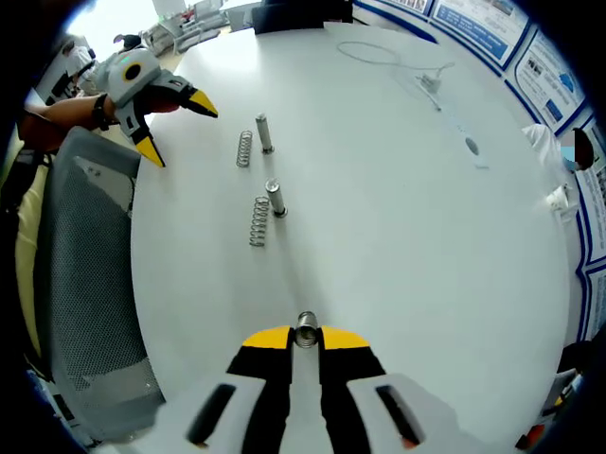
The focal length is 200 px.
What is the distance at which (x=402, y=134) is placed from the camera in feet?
0.815

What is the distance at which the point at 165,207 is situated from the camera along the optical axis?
0.698 ft

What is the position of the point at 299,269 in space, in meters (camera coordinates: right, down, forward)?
(-0.007, 0.036, 0.197)

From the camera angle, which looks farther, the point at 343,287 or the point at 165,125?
the point at 165,125

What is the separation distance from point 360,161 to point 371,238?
0.099m

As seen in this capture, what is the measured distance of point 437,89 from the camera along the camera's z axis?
30.2 centimetres

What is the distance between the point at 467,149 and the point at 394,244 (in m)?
0.261

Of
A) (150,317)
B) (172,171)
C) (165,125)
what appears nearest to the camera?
(150,317)

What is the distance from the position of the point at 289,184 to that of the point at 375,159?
0.116m

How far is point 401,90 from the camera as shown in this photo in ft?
0.932

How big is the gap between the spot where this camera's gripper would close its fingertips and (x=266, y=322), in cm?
7.7

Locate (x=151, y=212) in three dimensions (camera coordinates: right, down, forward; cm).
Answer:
(-21.2, -2.9, 21.1)

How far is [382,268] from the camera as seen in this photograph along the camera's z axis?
19.8 centimetres

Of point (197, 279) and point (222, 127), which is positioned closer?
point (197, 279)

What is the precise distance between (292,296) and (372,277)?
0.084 meters

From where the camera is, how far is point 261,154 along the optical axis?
0.762 ft

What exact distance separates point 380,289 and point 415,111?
1.018ft

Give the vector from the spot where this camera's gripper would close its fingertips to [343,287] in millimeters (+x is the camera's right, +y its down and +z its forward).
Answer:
(33, -8, 67)

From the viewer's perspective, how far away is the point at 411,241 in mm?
206

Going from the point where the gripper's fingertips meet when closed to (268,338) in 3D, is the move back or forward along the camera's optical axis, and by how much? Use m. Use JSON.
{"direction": "back", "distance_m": 0.039}

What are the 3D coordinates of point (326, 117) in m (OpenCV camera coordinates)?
(0.028, -0.166, 0.251)

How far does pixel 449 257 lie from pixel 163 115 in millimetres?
530

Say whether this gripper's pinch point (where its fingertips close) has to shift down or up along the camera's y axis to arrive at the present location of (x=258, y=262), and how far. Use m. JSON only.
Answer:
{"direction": "up", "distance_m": 0.032}

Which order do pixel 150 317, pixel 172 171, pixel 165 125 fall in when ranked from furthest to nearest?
pixel 165 125, pixel 172 171, pixel 150 317

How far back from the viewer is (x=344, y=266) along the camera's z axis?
19.8 cm

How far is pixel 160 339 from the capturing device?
0.170 metres

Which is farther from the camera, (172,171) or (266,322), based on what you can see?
(172,171)
